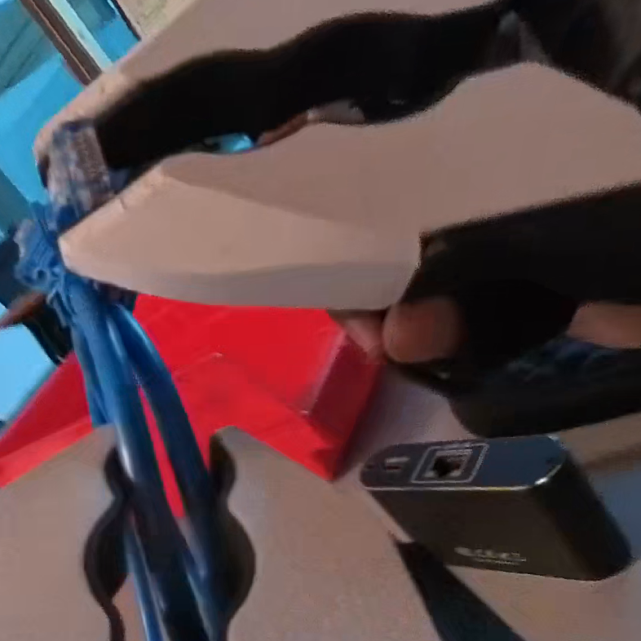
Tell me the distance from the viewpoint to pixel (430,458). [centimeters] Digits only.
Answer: 24.2
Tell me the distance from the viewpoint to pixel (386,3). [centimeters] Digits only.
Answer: 13.1
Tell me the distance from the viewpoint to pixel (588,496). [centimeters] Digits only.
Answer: 21.6
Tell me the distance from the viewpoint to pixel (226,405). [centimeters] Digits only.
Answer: 33.6
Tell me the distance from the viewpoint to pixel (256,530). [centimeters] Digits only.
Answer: 9.2
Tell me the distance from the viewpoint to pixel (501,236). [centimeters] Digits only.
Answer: 10.8
